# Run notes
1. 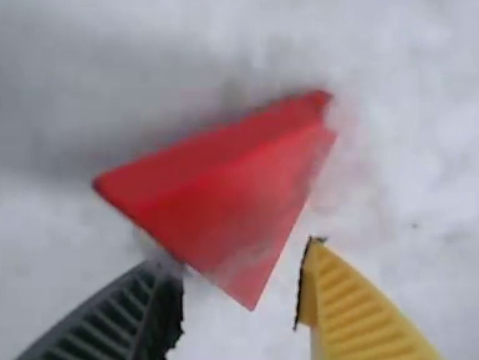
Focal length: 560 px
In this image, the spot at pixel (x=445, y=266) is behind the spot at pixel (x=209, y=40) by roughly 48 mm.
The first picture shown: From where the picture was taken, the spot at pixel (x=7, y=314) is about 160 mm away.
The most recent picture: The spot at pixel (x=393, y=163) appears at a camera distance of 136 mm.
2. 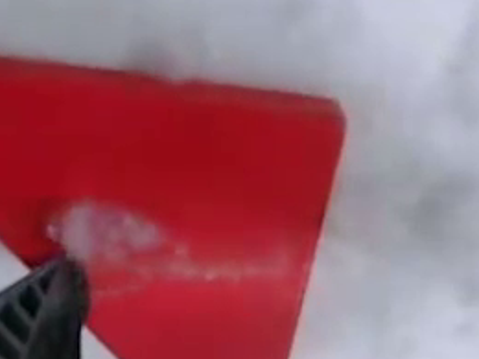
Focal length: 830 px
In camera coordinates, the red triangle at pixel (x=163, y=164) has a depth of 113 mm.
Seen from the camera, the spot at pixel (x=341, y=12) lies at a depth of 107 mm.
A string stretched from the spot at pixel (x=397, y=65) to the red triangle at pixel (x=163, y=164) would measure 33 mm.
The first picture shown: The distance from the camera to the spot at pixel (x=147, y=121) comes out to 124 mm.
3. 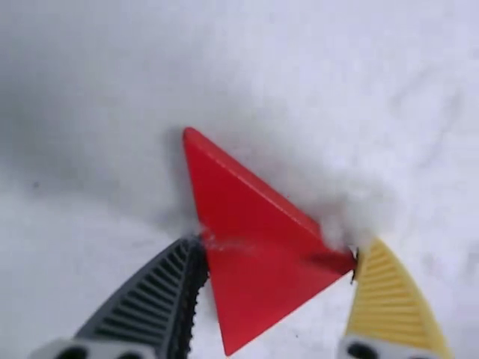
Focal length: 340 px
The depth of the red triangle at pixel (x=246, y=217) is 110 mm.
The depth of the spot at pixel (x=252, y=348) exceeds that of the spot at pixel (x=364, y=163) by 47 mm.
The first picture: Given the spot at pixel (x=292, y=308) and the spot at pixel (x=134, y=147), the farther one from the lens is the spot at pixel (x=292, y=308).
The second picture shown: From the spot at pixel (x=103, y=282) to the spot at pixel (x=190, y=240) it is 14 mm.
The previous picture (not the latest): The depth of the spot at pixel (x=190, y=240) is 119 mm.
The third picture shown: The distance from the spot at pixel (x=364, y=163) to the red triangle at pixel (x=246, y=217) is 42 mm.
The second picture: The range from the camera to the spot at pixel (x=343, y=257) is 127 mm.
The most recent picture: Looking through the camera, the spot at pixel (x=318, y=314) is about 144 mm away.
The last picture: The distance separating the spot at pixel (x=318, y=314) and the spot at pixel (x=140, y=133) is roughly 103 mm.
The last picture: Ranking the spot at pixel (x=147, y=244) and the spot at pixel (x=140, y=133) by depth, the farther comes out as the spot at pixel (x=147, y=244).
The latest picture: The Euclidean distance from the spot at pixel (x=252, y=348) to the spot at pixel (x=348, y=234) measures 77 mm.
